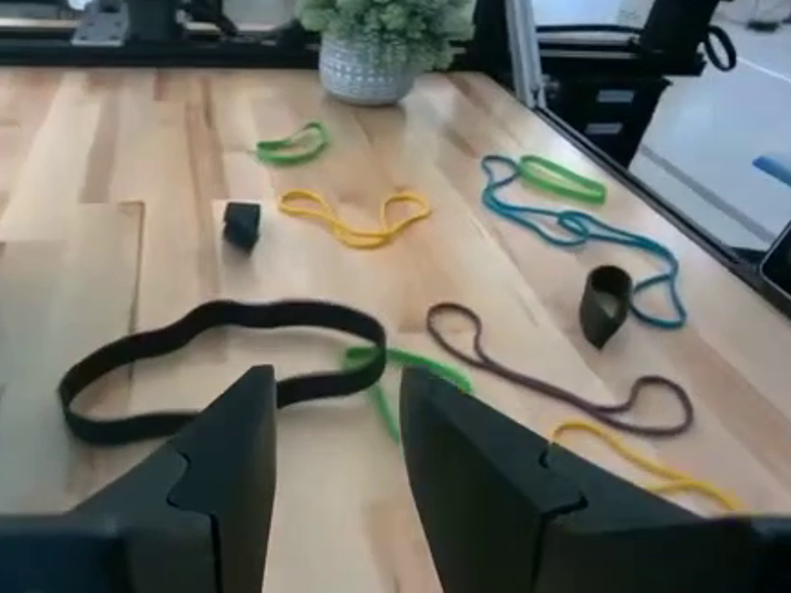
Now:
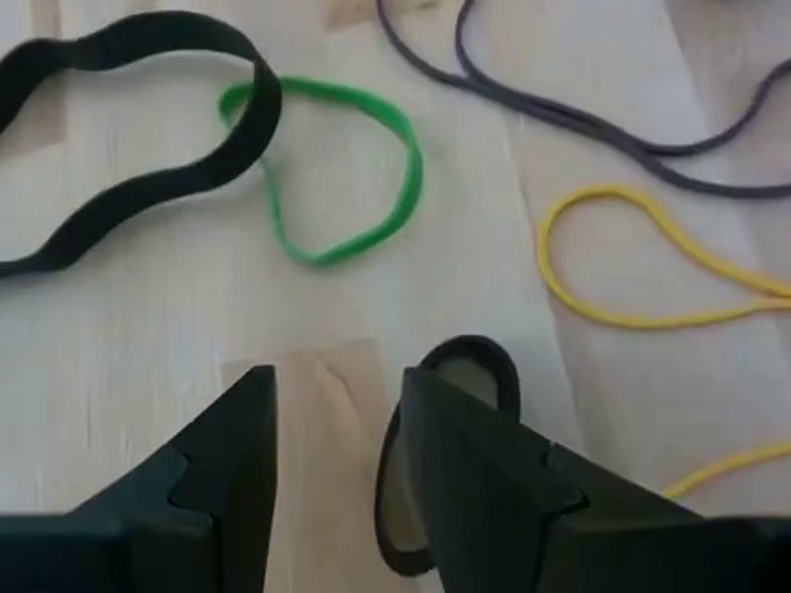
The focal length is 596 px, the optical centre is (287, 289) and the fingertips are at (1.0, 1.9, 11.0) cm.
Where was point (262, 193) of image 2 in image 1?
[374, 406]
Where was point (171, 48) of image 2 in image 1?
[308, 323]
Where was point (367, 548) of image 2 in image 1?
out of view
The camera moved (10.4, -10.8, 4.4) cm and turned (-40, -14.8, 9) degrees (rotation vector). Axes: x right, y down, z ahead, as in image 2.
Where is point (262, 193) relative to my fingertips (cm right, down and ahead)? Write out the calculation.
In image 1: (374, 406)
Lens distortion: small
With the camera's turn undone = (374, 406) rotated by (40, 14.8, -9) degrees = (555, -85)
Parallax in x = 555 - 262 = 293 px
Pixels from centre = 555 - 287 = 268 px
Depth = (focal length · move right - pixels from centre · move ahead) / parallax = (596 · 10.4 - 268 · 4.4) / 293 = (6198.4 - 1179.2) / 293 = 5019.2 / 293 = 17.1 cm
Right of the camera = (x - centre x) · depth / focal length = (262 - 287) · 17.1 / 596 = -0.7 cm
Down from the camera = (y - centre y) · depth / focal length = (193 - 289) · 17.1 / 596 = -2.8 cm
Offset = (right, down, depth) - fingertips = (-0.7, -2.8, 17.1) - (1.0, 1.9, 11.0) = (-1.7, -4.7, 6.1) cm
Between the fingers? no
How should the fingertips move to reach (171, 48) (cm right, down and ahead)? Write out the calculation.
In image 1: (308, 323)
Lens distortion: small
With the camera's turn undone = (308, 323) rotated by (40, 14.8, -9) degrees = (466, -189)
Parallax in x = 466 - 171 = 295 px
Pixels from centre = 466 - 287 = 179 px
Depth = (focal length · move right - pixels from centre · move ahead) / parallax = (596 · 10.4 - 179 · 4.4) / 295 = (6198.4 - 787.6) / 295 = 5410.8 / 295 = 18.3 cm
Right of the camera = (x - centre x) · depth / focal length = (171 - 287) · 18.3 / 596 = -3.6 cm
Down from the camera = (y - centre y) · depth / focal length = (48 - 289) · 18.3 / 596 = -7.4 cm
Offset = (right, down, depth) - fingertips = (-3.6, -7.4, 18.3) - (1.0, 1.9, 11.0) = (-4.6, -9.3, 7.3) cm
Between the fingers? no
